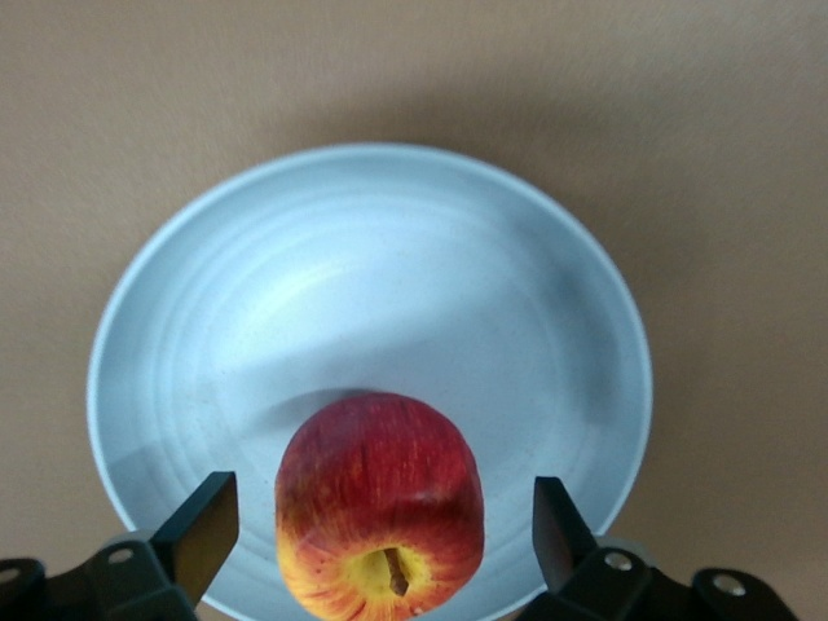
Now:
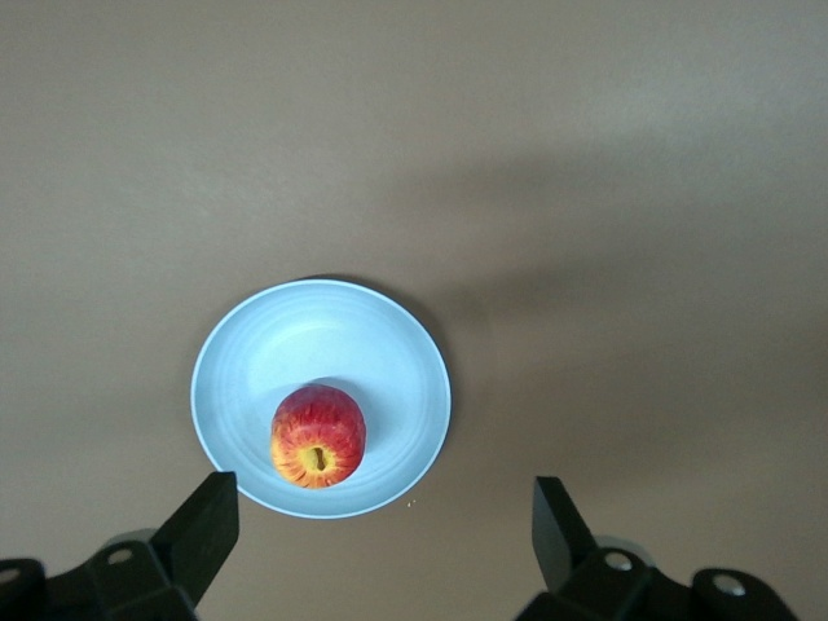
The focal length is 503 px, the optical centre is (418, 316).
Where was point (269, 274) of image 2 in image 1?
[234, 161]
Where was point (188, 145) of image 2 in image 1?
out of view
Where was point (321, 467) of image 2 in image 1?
[400, 587]
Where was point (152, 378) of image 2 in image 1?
[22, 408]
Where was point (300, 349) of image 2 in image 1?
[320, 321]
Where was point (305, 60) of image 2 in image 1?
out of view
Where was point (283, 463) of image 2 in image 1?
[313, 593]
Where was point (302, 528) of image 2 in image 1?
out of view
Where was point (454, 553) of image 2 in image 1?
out of view
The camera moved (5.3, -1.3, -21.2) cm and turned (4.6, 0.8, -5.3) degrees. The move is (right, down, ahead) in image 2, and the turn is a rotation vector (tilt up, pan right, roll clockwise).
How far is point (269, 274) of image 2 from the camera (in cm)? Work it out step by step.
In image 1: (234, 161)
Lens distortion: small
With the camera's turn undone = (234, 161) rotated by (-4.6, -0.8, 5.3) degrees = (243, 187)
Parallax in y = 187 - 274 = -87 px
Pixels from centre = 187 - 316 = -129 px
Depth = (focal length * move down - pixels from centre * move ahead) / parallax = (503 * (-1.3) - (-129) * (-21.2)) / (-87) = (-653.9 - 2734.8) / (-87) = -3388.7 / (-87) = 39.0 cm
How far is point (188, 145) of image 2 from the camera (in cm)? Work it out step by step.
In image 1: out of view, so can't triangulate
Estimated depth ≈ 36.0 cm
